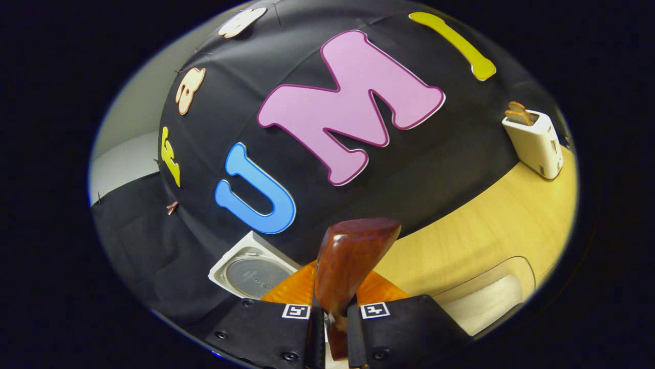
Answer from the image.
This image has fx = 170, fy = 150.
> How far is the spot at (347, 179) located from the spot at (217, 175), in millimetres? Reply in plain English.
The spot at (347, 179) and the spot at (217, 175) are 434 mm apart.
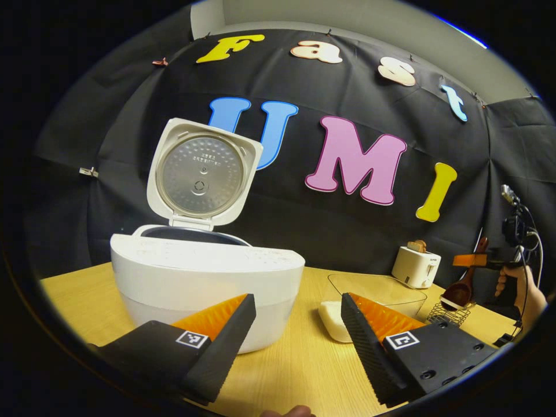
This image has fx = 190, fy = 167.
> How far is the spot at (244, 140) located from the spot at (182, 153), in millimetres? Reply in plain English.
The spot at (244, 140) and the spot at (182, 153) are 137 mm apart.
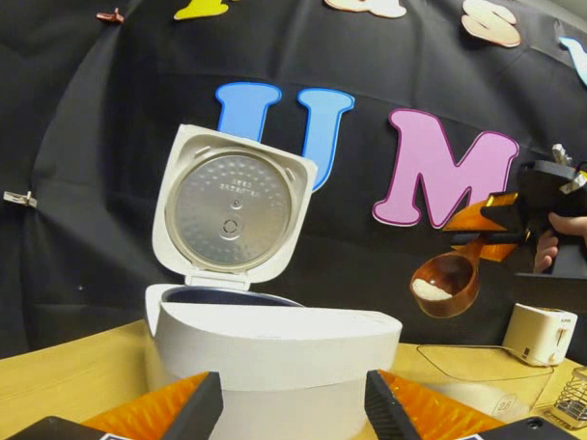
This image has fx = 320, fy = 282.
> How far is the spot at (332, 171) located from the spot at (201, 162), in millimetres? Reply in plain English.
The spot at (332, 171) and the spot at (201, 162) are 341 mm apart.
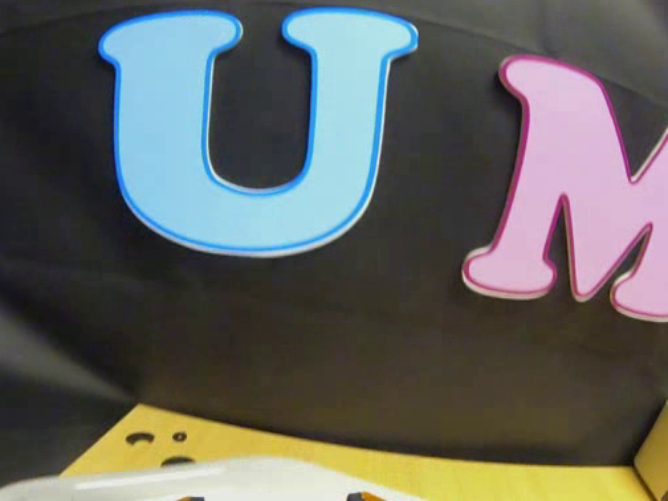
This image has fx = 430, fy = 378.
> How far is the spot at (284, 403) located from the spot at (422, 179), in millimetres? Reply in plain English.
The spot at (284, 403) and the spot at (422, 179) are 400 mm apart.
